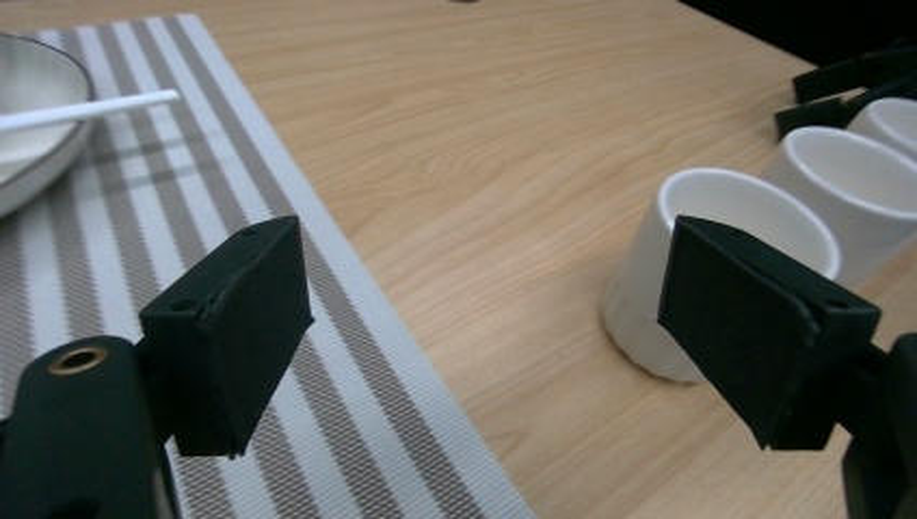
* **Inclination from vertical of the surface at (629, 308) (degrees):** 0
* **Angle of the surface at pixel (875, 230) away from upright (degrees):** 3
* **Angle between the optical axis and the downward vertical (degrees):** 43
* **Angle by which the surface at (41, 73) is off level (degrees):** 50
